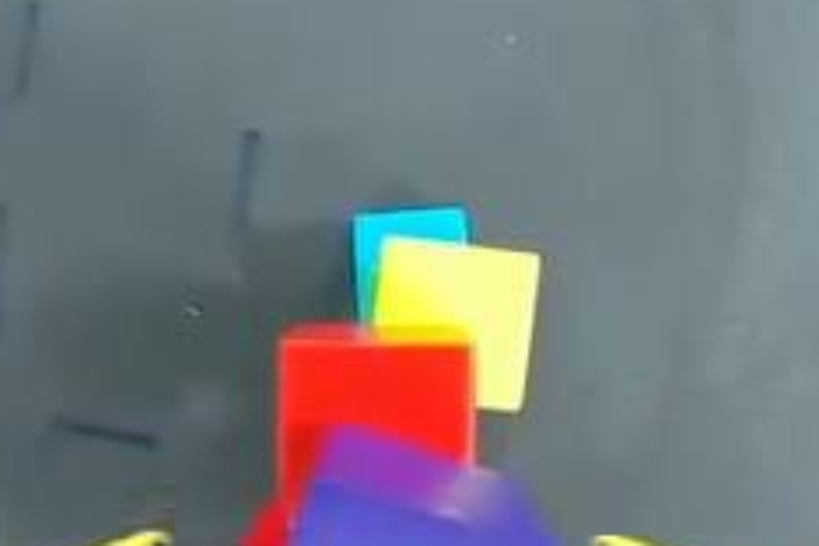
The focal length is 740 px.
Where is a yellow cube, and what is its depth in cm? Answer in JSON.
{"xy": [432, 288], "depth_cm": 13.8}
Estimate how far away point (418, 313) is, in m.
0.138
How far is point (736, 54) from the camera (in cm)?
22.5
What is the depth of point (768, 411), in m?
0.227
